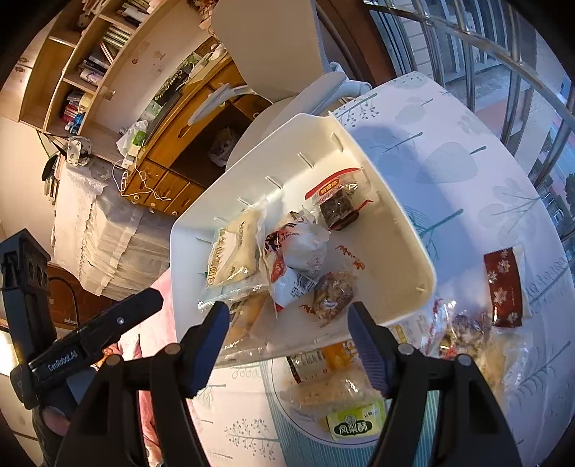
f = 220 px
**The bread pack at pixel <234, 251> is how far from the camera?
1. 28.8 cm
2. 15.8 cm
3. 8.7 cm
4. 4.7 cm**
1.

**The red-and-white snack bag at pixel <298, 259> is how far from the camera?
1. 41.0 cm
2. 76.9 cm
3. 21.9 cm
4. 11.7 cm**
3.

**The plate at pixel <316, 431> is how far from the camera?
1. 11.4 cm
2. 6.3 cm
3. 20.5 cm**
3.

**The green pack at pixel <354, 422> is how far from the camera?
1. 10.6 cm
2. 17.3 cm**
2.

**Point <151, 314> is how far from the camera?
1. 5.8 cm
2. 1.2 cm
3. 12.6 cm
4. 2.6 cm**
3.

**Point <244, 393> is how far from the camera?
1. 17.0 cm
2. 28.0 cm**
2.

